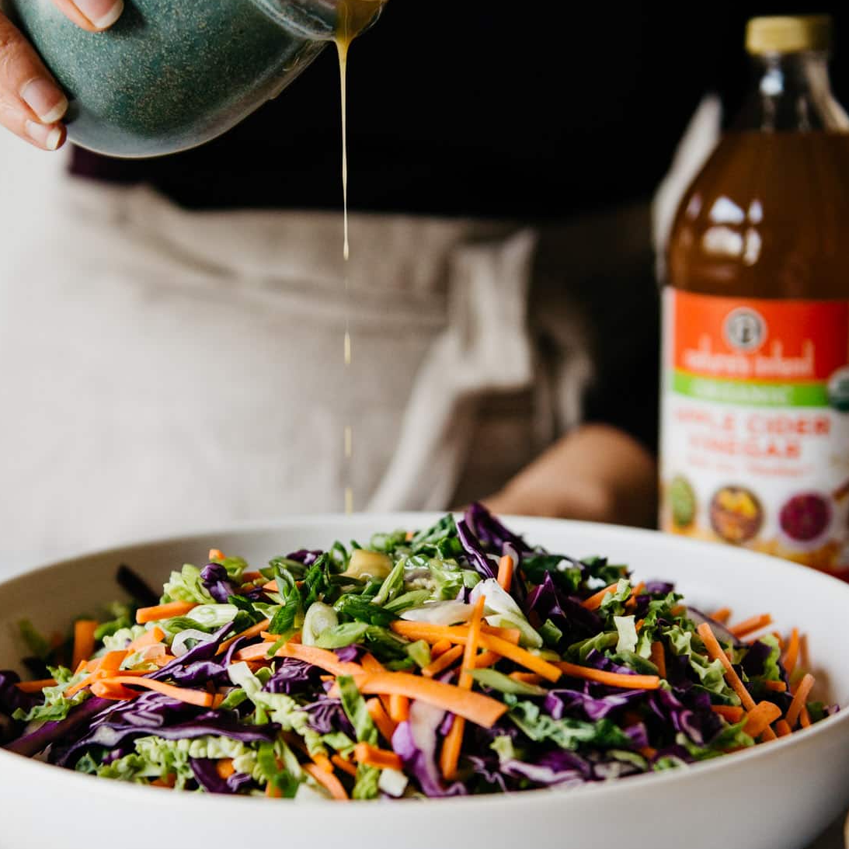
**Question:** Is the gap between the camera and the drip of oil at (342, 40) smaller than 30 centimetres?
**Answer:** no

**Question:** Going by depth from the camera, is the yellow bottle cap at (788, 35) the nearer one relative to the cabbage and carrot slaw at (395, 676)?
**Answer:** no

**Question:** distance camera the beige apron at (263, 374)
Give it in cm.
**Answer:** I'd say 99.1 centimetres.

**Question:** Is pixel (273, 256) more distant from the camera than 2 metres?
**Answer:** no

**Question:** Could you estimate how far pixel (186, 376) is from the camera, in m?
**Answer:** It's about 0.987 metres away.

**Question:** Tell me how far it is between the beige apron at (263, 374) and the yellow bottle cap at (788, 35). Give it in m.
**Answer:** Looks like 0.377 metres.

